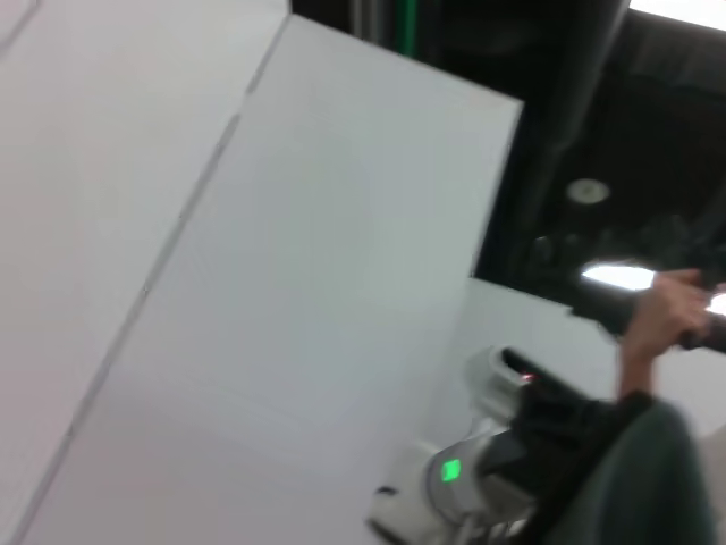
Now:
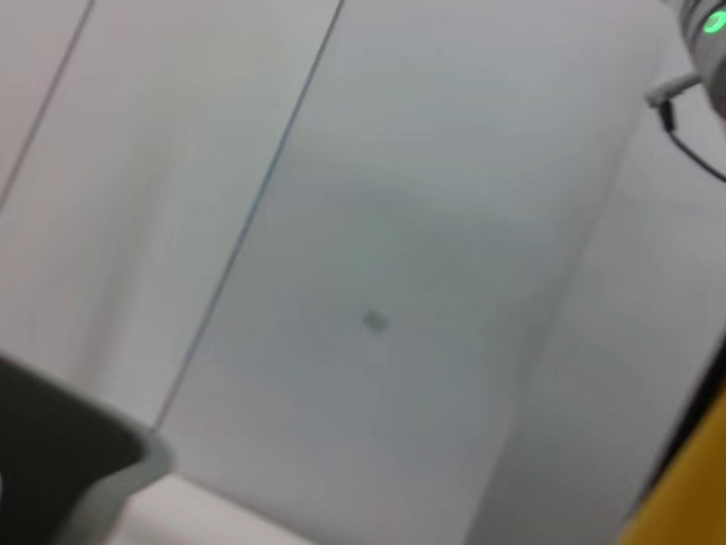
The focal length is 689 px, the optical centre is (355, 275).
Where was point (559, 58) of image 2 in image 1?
[380, 300]
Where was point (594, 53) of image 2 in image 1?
[411, 297]
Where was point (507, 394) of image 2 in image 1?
out of view
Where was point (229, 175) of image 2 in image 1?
[38, 412]
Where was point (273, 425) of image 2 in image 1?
out of view
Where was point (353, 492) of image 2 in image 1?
out of view
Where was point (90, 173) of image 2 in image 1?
out of view
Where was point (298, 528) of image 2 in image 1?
out of view
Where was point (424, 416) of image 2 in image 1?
out of view
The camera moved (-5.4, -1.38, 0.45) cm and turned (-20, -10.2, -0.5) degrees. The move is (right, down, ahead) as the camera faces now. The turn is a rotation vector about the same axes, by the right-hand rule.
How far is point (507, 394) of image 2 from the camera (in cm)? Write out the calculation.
Match in image 1: out of view, so can't triangulate
Estimated depth ~ 82.7 cm
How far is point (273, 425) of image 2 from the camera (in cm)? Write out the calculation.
Match in image 1: out of view, so can't triangulate
Estimated depth ~ 84.2 cm
